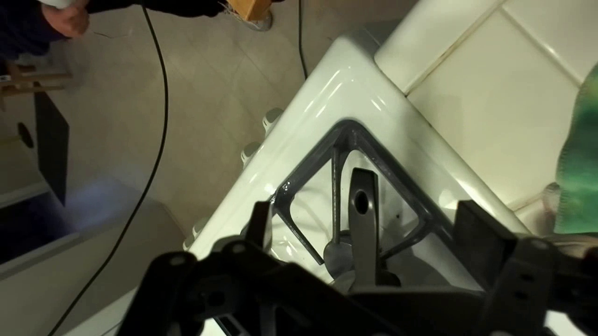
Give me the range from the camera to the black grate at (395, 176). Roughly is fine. Around 12 in.
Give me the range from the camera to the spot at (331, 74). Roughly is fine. Around 12 in.
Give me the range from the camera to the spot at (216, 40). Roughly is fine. Around 65 in.
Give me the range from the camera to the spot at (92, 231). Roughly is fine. Around 160 in.
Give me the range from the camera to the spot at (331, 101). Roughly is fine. Around 12 in.
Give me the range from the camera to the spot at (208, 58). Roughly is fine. Around 68 in.
